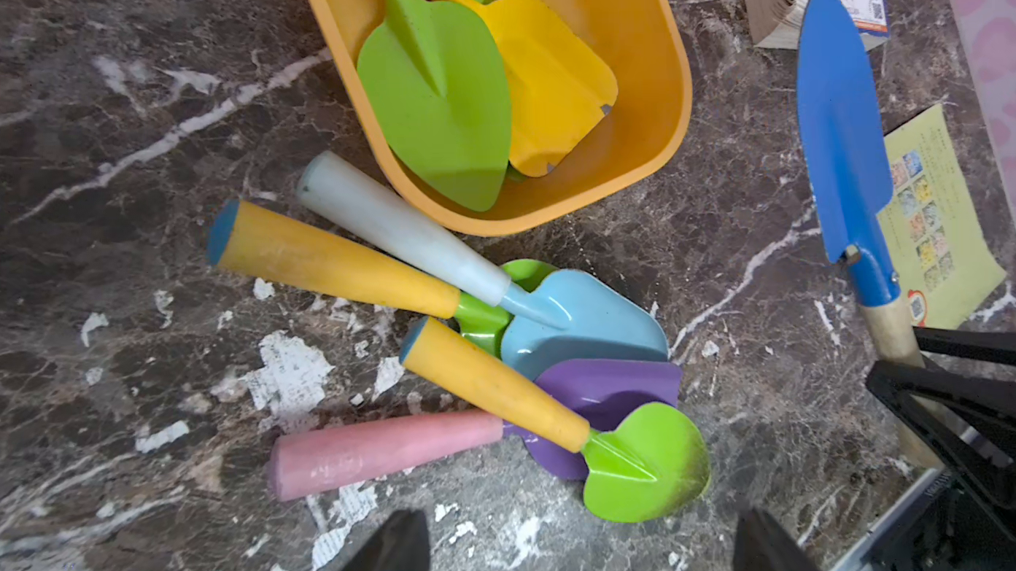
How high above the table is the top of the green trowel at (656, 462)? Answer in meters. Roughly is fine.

approximately 0.03 m

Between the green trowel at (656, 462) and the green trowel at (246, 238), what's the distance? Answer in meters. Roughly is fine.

approximately 0.22 m

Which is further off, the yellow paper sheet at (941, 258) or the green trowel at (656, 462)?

the yellow paper sheet

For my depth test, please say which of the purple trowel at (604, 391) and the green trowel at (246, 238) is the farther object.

the purple trowel

